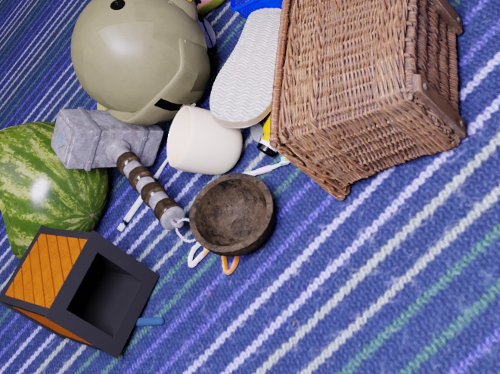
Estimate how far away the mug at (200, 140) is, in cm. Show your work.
Edge pixels: (166, 140), (242, 140)
Real size across the view ~ 11.8 cm
Apparent size = 242 - 166 = 76 px
Focal length ~ 690 px
Depth = focal length * real size / apparent size = 690 * 11.8 / 76 = 107.1 cm
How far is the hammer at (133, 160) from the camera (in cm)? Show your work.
Edge pixels: (52, 135), (187, 219)
Real size across the view ~ 25.5 cm
Apparent size = sqrt((187 - 52)**2 + (219 - 135)**2) = 159 px
Depth = focal length * real size / apparent size = 690 * 25.5 / 159 = 110.7 cm
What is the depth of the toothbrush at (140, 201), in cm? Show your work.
Edge pixels: (166, 160), (119, 232)
Real size across the view ~ 15.1 cm
Apparent size = sqrt((166 - 119)**2 + (232 - 160)**2) = 86 px
Depth = focal length * real size / apparent size = 690 * 15.1 / 86 = 121.2 cm
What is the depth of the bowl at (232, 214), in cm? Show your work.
Edge pixels: (188, 213), (276, 213)
Real size across the view ~ 12.2 cm
Apparent size = 276 - 188 = 88 px
Depth = focal length * real size / apparent size = 690 * 12.2 / 88 = 95.7 cm
